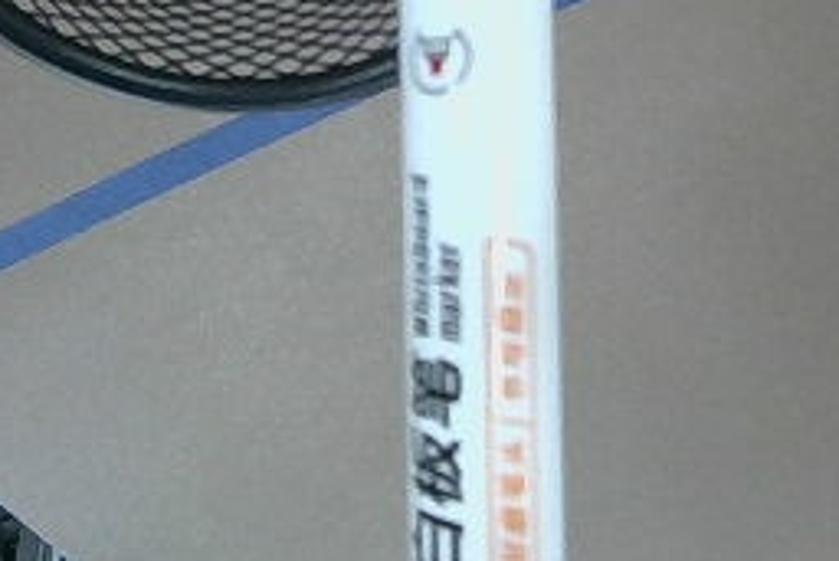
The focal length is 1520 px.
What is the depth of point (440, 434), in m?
0.13
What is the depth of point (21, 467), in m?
0.42
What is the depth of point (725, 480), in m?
0.44
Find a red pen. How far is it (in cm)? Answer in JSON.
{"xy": [483, 382], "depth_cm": 12.9}
